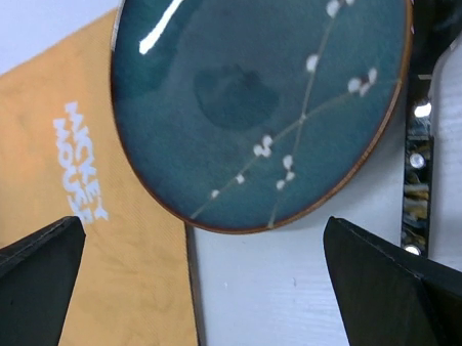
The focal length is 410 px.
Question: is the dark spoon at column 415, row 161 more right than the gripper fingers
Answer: yes

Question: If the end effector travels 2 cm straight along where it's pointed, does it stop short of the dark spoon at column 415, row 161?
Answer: yes

